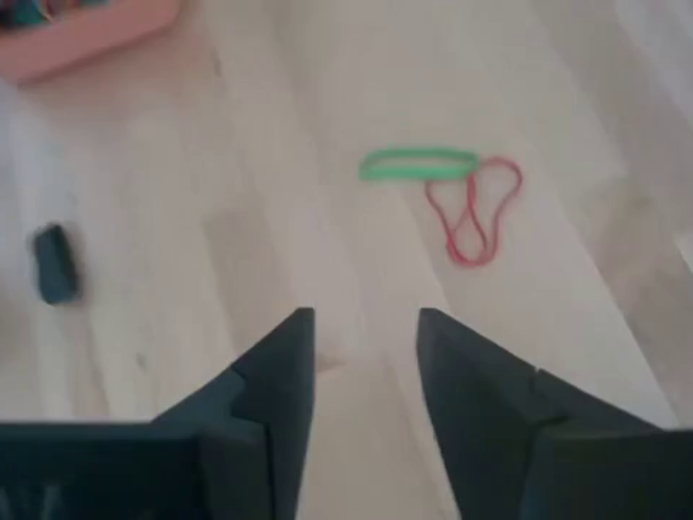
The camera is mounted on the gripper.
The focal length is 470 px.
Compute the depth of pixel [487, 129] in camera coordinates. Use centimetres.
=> 33.4
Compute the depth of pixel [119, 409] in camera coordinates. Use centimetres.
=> 30.6
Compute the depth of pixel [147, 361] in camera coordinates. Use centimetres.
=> 31.3
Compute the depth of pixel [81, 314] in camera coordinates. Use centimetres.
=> 32.7
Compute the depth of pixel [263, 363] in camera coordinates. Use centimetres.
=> 7.5
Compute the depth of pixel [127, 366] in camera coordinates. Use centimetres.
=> 31.3
